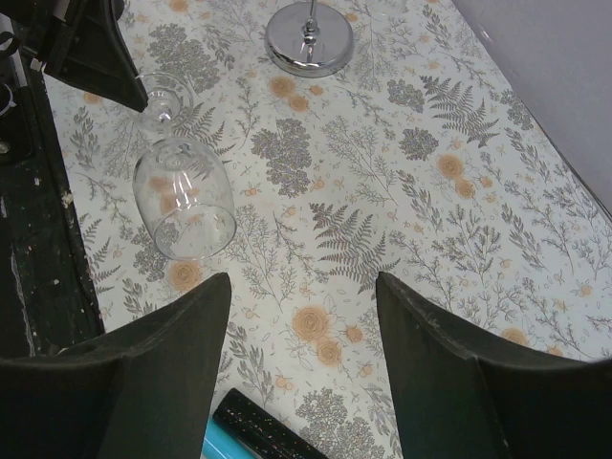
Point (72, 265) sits 478 mm from the camera.
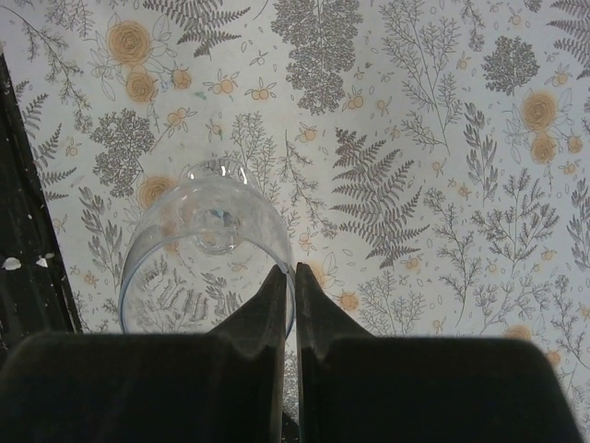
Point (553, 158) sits 398 mm from the camera.
